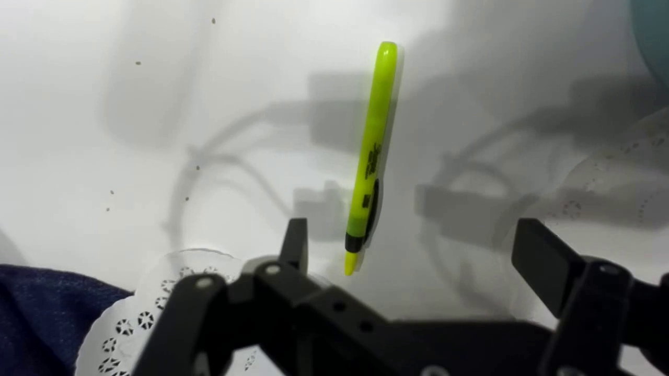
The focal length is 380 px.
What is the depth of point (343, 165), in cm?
24.3
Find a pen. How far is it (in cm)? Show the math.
Position in the image: (368, 153)
Edge pixels: (351, 274), (391, 42)
Span in the image = √((391 − 351)² + (274 − 42)²) = 235 px
Actual span ≈ 15.1 cm
Distance from the camera = focal length × actual span ÷ span in the image = 380 × 15.1 ÷ 235 = 24.4 cm
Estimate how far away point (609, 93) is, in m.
0.21
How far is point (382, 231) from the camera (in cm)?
25.9
